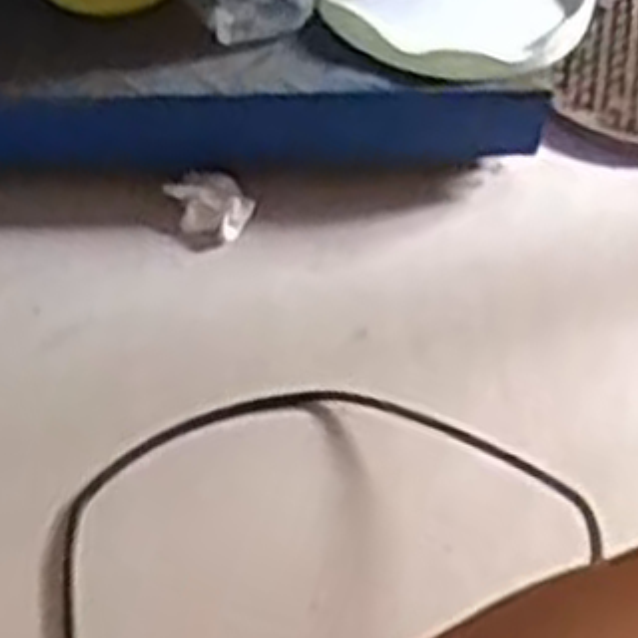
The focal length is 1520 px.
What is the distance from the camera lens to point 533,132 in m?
0.819

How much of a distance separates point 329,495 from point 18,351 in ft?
0.538

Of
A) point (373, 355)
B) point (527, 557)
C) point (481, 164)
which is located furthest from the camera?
point (481, 164)

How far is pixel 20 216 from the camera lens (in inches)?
30.85

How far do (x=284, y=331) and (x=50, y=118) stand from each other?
0.522ft

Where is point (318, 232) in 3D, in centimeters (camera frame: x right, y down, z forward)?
(-0.1, -4.6, 80.4)

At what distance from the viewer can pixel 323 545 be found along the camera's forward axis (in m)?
0.695

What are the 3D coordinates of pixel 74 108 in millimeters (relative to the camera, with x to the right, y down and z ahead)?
(-122, -105, 749)

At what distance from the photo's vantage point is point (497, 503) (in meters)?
0.679

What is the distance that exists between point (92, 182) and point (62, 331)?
9.1 centimetres

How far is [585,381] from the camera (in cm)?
76.5

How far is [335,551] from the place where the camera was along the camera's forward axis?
0.695 m

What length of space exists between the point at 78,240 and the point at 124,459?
0.464 ft

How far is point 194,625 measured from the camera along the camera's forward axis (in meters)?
0.657

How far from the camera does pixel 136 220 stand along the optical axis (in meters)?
0.799

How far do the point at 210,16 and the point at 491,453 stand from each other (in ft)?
0.860

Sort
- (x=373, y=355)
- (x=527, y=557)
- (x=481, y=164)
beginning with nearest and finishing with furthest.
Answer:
(x=527, y=557), (x=373, y=355), (x=481, y=164)

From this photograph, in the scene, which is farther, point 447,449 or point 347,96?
point 347,96

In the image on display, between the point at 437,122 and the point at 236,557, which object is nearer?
the point at 236,557

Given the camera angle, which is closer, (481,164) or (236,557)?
(236,557)

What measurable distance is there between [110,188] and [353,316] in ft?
0.473

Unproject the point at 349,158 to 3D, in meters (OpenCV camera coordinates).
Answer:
(0.017, -0.085, 0.810)

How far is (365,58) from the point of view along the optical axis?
2.551 feet
